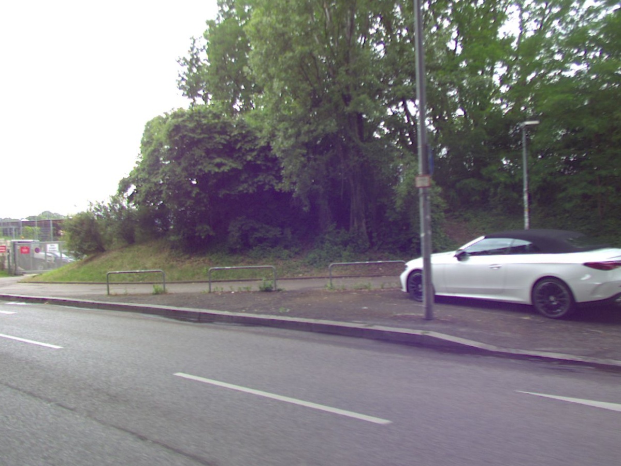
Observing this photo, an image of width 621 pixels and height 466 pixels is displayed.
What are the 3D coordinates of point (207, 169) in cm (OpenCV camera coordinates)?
(-370, -219, 1846)

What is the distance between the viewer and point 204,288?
16.3 m

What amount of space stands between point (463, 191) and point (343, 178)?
5735 mm

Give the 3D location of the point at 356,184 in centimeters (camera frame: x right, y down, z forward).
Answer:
(163, -171, 1878)

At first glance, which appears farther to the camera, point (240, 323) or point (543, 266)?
point (240, 323)

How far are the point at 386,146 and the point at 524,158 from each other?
5.59 metres

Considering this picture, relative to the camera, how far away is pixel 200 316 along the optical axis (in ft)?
37.0

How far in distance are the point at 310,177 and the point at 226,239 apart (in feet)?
15.3

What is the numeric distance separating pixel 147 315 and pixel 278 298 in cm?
323

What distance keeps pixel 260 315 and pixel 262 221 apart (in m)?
10.0

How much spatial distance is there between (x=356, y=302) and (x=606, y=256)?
4.87 meters

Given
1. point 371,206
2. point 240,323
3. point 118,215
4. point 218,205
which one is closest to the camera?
point 240,323

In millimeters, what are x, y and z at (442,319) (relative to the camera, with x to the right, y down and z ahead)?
(2263, 1442, 8968)

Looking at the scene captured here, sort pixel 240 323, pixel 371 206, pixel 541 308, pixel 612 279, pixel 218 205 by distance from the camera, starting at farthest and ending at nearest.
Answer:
pixel 218 205 → pixel 371 206 → pixel 240 323 → pixel 541 308 → pixel 612 279

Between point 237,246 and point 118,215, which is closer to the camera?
point 237,246

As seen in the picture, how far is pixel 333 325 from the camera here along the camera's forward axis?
8.89 m

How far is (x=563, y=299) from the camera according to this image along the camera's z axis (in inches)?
337

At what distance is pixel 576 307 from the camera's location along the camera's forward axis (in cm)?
850

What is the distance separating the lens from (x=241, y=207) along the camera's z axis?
2028 centimetres

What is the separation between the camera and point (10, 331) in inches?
401

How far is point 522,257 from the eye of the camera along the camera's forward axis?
30.2 ft

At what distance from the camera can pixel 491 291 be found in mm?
9631

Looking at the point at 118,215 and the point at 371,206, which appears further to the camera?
the point at 118,215
